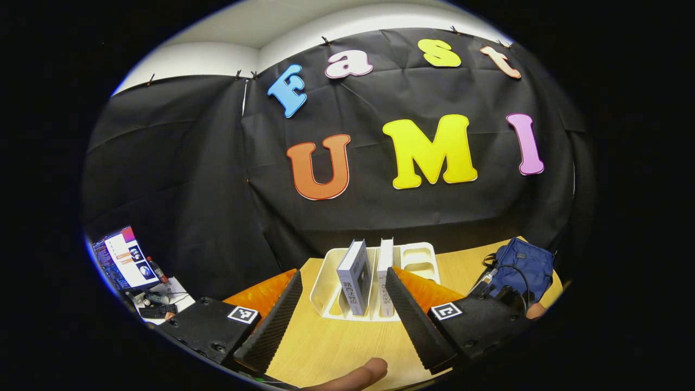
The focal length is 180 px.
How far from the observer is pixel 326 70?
0.54 meters

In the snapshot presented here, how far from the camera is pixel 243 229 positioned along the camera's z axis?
2.322 ft

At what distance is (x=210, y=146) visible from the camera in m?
0.57

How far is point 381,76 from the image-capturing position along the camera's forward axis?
50.6 centimetres

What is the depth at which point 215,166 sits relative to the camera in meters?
0.60

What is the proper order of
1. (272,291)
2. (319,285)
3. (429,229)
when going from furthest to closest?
1. (429,229)
2. (319,285)
3. (272,291)

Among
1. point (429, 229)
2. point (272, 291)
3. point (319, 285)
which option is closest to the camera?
point (272, 291)

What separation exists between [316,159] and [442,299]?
63.9cm

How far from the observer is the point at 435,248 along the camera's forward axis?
604 millimetres

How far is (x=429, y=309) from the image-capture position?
0.217 ft

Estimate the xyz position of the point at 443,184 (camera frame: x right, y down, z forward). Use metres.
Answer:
(0.349, -0.056, 0.545)

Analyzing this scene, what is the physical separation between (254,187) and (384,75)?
80.2 centimetres

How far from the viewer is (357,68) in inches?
20.13

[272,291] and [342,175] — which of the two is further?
[342,175]

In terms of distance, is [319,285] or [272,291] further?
[319,285]

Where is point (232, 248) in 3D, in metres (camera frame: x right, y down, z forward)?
(-0.537, 0.272, 0.645)

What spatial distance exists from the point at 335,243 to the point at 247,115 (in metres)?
0.83

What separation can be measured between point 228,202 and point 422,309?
82.7 cm

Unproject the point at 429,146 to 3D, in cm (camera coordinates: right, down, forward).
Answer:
(29.1, -20.5, 53.2)

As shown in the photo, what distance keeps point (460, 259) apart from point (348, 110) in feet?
2.62

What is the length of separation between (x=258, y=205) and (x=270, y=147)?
0.32m

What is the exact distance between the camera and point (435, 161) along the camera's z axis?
53.8 centimetres

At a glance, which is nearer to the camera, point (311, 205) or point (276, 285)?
point (276, 285)
